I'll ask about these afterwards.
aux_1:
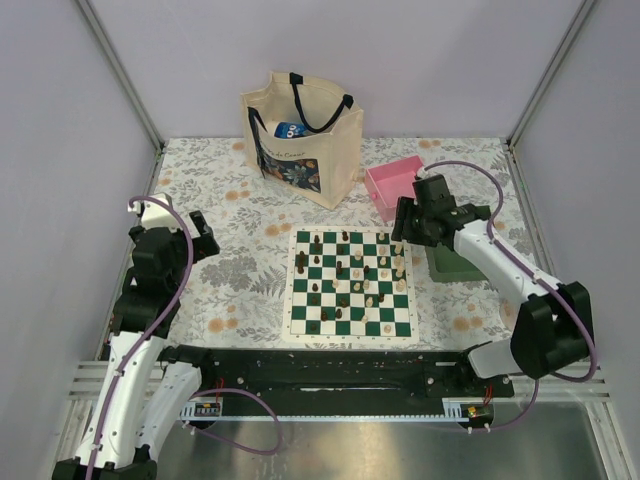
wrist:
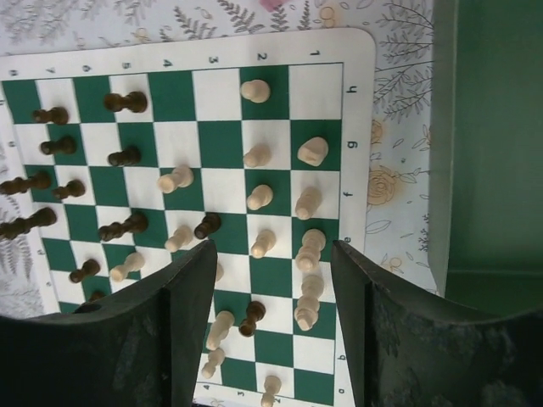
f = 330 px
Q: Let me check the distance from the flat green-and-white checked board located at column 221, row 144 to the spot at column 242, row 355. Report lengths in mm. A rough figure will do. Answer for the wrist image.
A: 200
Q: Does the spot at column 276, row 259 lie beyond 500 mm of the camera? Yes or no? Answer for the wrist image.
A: No.
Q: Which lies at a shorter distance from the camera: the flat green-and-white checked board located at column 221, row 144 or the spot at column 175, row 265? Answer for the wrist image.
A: spot at column 175, row 265
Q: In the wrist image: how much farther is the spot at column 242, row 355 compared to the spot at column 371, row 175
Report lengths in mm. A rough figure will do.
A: 76
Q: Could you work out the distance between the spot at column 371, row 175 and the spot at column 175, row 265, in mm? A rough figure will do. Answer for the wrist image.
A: 171
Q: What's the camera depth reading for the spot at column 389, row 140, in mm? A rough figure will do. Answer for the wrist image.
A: 231
